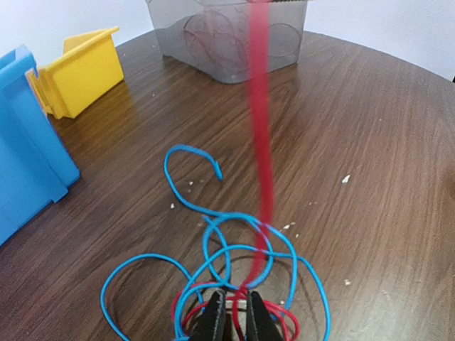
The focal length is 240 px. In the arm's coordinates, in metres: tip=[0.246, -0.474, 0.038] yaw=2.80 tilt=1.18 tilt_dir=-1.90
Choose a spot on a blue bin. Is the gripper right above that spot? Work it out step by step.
Blue bin: pixel (28, 167)
Spot straight below the gripper: (237, 308)
Offset right in the picture ≈ -0.147 m
Offset up in the picture ≈ 0.068 m
Picture right, in the arm's axes = (cos(yaw), sin(yaw)) = (cos(2.80), sin(2.80)) = (-0.942, 0.335)
Picture up, in the arm's axes = (-sin(yaw), cos(yaw)) = (-0.335, -0.942)
Move = offset right × picture right + offset up × picture up = -0.147 × (-0.942, 0.335) + 0.068 × (-0.335, -0.942) = (0.116, -0.113) m
New position = tip + move = (0.246, -0.474) + (0.116, -0.113) = (0.362, -0.587) m
Distance to move = √(0.116² + (-0.113)²) = 0.162 m
Lined up (within 0.02 m)? 0.162 ≥ 0.02, so no
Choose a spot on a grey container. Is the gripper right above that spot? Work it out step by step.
Grey container: pixel (227, 39)
Spot straight below the gripper: (237, 308)
Offset right in the picture ≈ -0.005 m
Offset up in the picture ≈ 0.220 m
Picture right, in the arm's axes = (cos(yaw), sin(yaw)) = (cos(2.80), sin(2.80)) = (-0.942, 0.335)
Picture up, in the arm's axes = (-sin(yaw), cos(yaw)) = (-0.335, -0.942)
Move = offset right × picture right + offset up × picture up = -0.005 × (-0.942, 0.335) + 0.220 × (-0.335, -0.942) = (-0.069, -0.209) m
New position = tip + move = (0.246, -0.474) + (-0.069, -0.209) = (0.177, -0.683) m
Distance to move = √((-0.069)² + (-0.209)²) = 0.220 m
Lined up (within 0.02 m)? 0.220 ≥ 0.02, so no
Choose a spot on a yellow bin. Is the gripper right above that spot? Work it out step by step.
Yellow bin: pixel (82, 71)
Spot straight below the gripper: (237, 308)
Offset right in the picture ≈ -0.182 m
Offset up in the picture ≈ 0.223 m
Picture right, in the arm's axes = (cos(yaw), sin(yaw)) = (cos(2.80), sin(2.80)) = (-0.942, 0.335)
Picture up, in the arm's axes = (-sin(yaw), cos(yaw)) = (-0.335, -0.942)
Move = offset right × picture right + offset up × picture up = -0.182 × (-0.942, 0.335) + 0.223 × (-0.335, -0.942) = (0.097, -0.271) m
New position = tip + move = (0.246, -0.474) + (0.097, -0.271) = (0.343, -0.745) m
Distance to move = √(0.097² + (-0.271)²) = 0.288 m
Lined up (within 0.02 m)? 0.288 ≥ 0.02, so no
